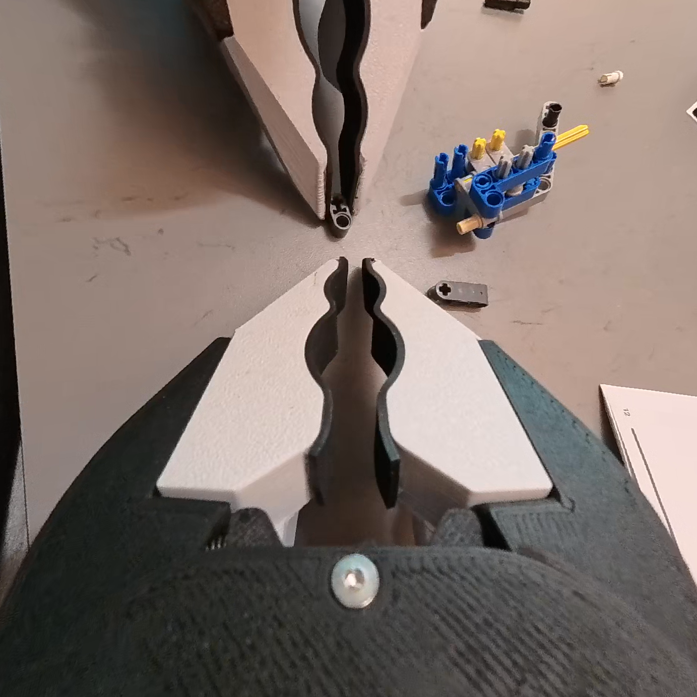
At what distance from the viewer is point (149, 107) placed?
0.146 meters

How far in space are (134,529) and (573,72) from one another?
26.2cm

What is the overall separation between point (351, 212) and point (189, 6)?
0.115 meters

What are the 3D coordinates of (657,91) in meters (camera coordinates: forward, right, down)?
(0.204, 0.170, -0.142)

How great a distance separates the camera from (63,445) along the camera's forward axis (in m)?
0.127

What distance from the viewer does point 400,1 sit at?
0.111m

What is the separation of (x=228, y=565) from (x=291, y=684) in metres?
0.014

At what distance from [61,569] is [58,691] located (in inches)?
0.63

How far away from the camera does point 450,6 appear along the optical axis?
184 mm

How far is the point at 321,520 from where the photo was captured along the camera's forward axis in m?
0.139

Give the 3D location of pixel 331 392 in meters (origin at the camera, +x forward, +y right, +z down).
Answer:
(0.146, -0.006, 0.014)

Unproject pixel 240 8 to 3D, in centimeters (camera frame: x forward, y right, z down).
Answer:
(9.9, -2.9, -9.2)

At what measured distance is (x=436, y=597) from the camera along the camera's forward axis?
0.172 ft

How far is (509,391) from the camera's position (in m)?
0.082

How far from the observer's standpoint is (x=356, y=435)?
145 millimetres

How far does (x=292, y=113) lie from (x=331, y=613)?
0.124m

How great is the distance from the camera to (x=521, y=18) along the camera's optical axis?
192 mm
